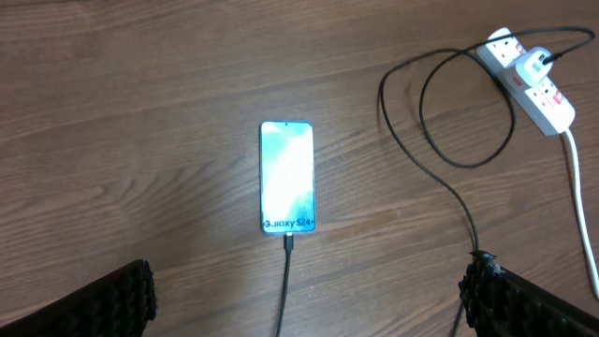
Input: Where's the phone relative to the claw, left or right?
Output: Left
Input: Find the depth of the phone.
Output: 42.6cm
